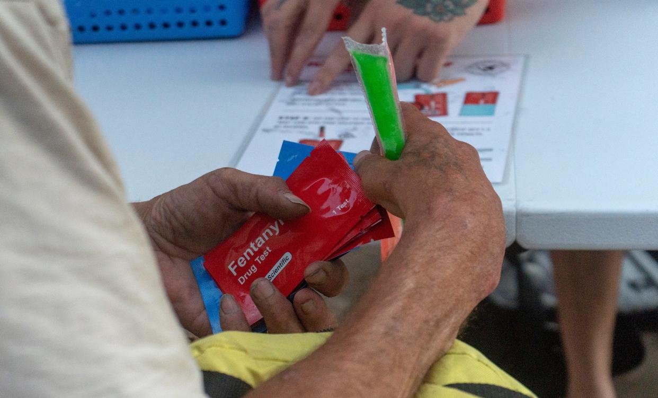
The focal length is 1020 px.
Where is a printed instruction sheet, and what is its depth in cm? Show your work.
Location: (442, 101)
Opposite edges: (248, 139), (516, 97)
Size in the image = sqrt((516 - 248)**2 + (139 - 97)**2) = 271 px
True size ~ 21.8 cm
Depth = focal length * true size / size in the image = 1020 * 21.8 / 271 = 82.1 cm
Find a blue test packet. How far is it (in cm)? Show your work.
Location: (282, 171)
Opposite edges: (204, 305), (307, 144)
Size in the image = sqrt((307 - 204)**2 + (305 - 144)**2) = 191 px
True size ~ 12.3 cm
Depth = focal length * true size / size in the image = 1020 * 12.3 / 191 = 65.7 cm
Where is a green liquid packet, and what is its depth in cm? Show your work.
Location: (380, 92)
Opposite edges: (366, 45), (397, 159)
Size in the image = sqrt((397 - 366)**2 + (159 - 45)**2) = 118 px
True size ~ 6.8 cm
Depth = focal length * true size / size in the image = 1020 * 6.8 / 118 = 58.8 cm
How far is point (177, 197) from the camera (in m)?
0.685
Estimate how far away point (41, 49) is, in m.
0.406
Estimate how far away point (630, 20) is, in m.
0.953
